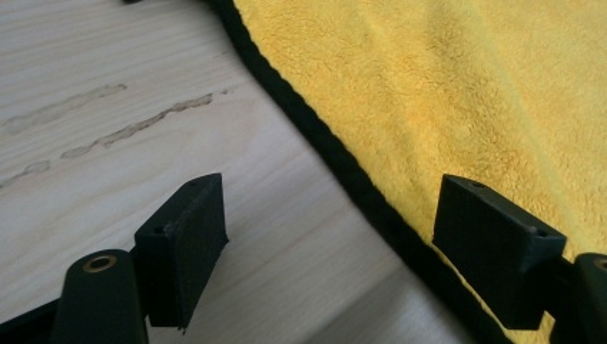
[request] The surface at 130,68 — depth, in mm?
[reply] That's 140 millimeters.
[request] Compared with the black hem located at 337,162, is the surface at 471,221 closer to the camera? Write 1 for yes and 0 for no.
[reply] 1
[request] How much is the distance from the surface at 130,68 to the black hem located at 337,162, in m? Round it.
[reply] roughly 0.10 meters
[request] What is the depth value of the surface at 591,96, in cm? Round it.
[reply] 16 centimeters.
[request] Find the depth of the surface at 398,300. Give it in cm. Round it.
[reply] About 11 centimeters.
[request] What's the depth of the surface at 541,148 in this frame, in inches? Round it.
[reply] Approximately 6 inches.
